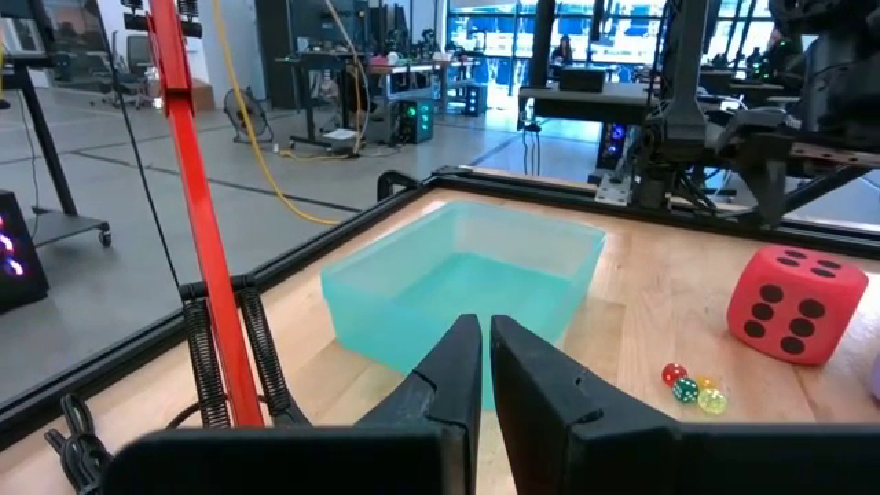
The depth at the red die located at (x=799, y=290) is 36.8 centimeters.
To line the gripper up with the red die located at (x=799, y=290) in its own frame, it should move 28.6 centimeters to the right and 10.0 centimeters down.
